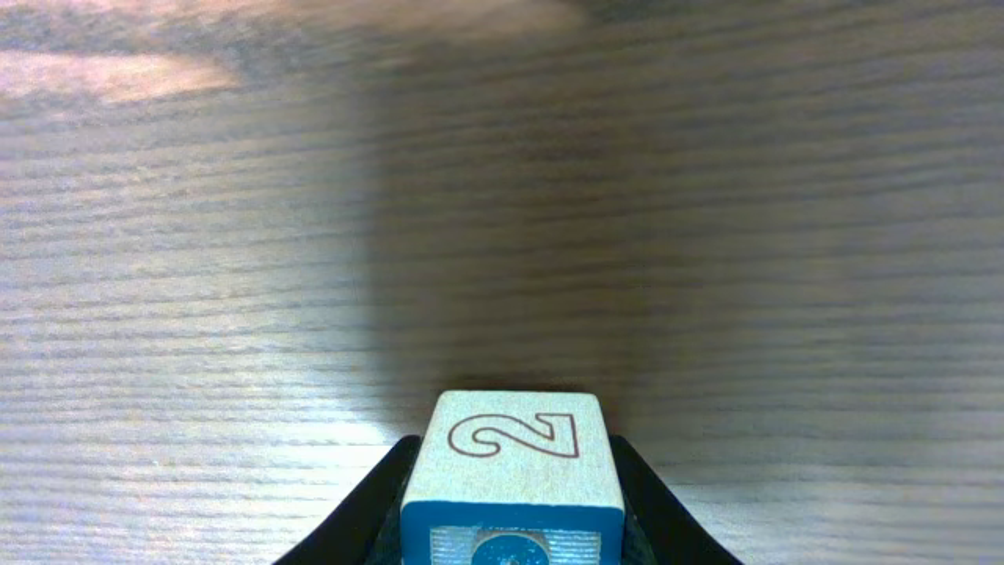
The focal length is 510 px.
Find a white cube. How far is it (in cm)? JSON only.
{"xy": [513, 501], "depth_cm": 6.6}
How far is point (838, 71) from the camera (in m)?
0.078
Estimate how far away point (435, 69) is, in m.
0.085
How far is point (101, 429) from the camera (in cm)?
11.3
